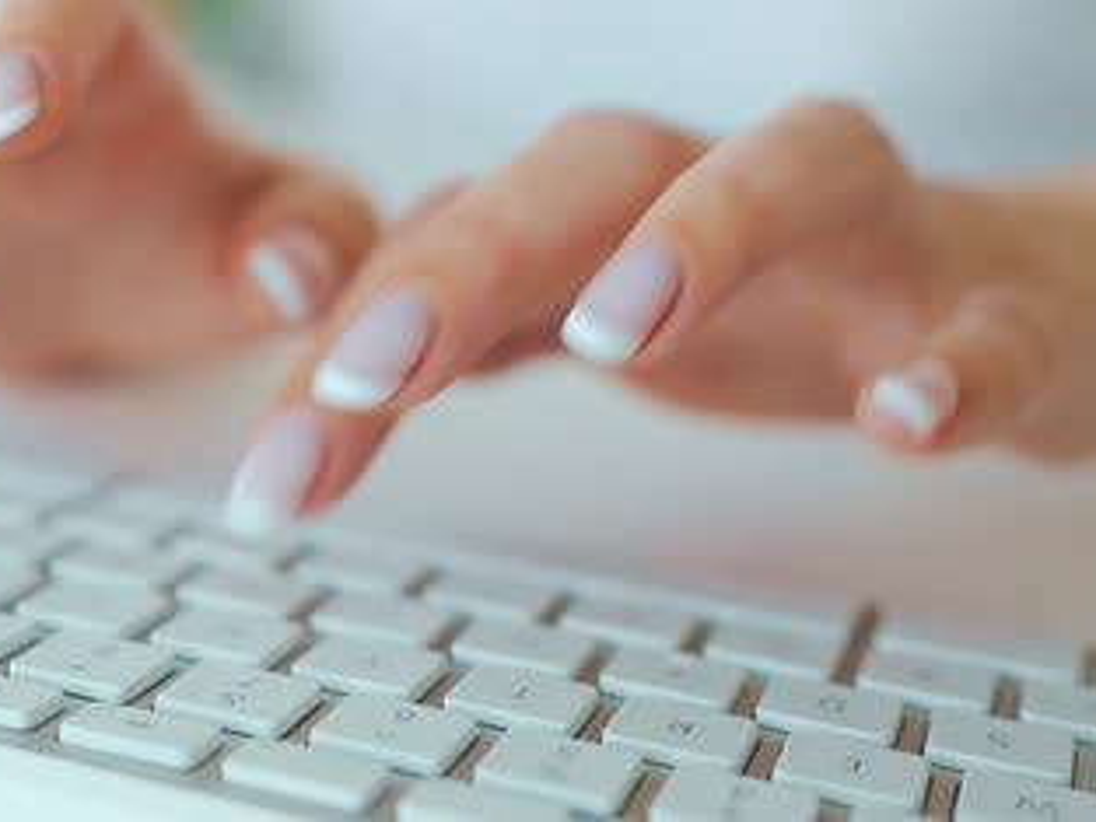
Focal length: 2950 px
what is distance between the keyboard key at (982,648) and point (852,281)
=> approx 50 millimetres
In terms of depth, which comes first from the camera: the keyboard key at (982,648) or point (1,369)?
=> The closer one is the keyboard key at (982,648).
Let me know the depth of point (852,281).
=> The camera is 345 millimetres from point (852,281).
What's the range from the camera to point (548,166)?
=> Looks like 327 millimetres.
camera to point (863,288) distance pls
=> Approximately 346 millimetres.
